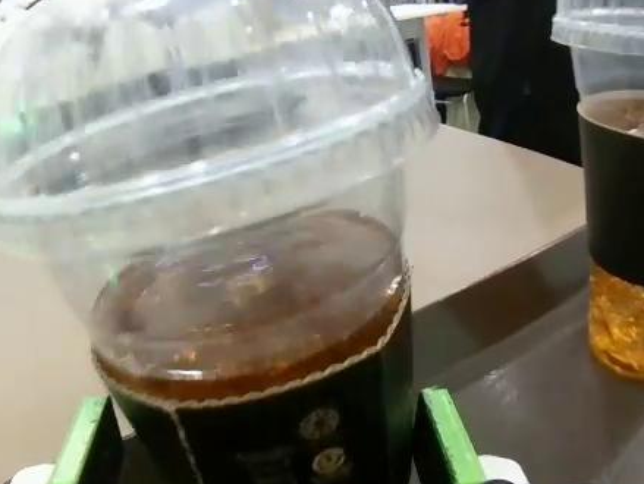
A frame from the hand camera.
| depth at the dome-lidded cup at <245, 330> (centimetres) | 7.9 |
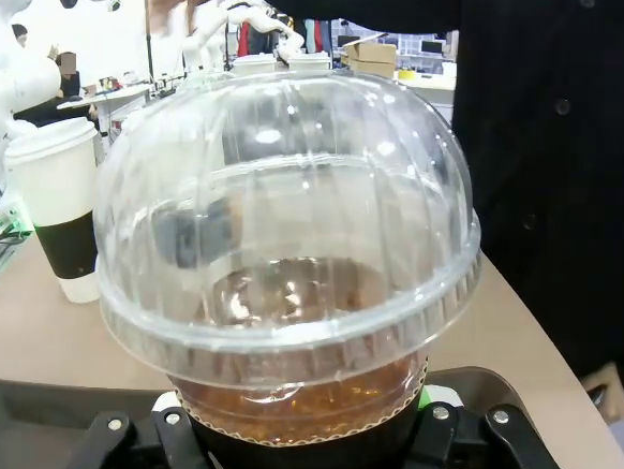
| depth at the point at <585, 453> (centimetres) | 18.1 |
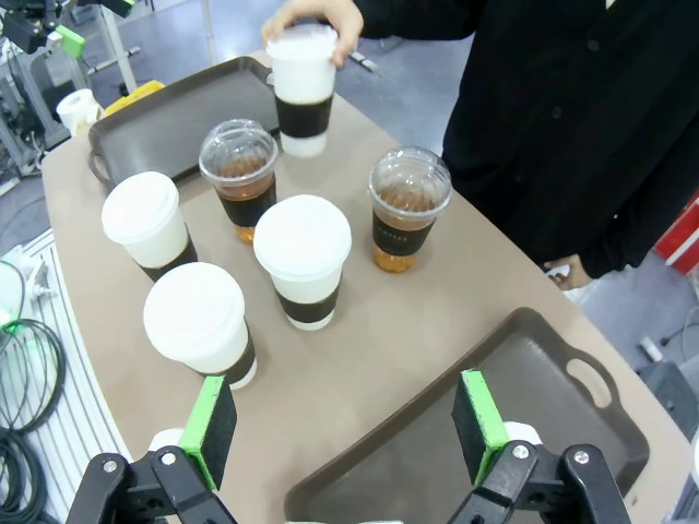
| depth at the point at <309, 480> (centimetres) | 36.2 |
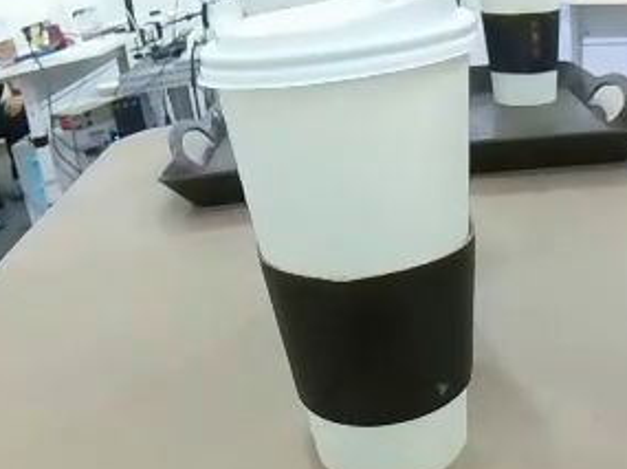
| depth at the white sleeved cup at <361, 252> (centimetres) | 23.9 |
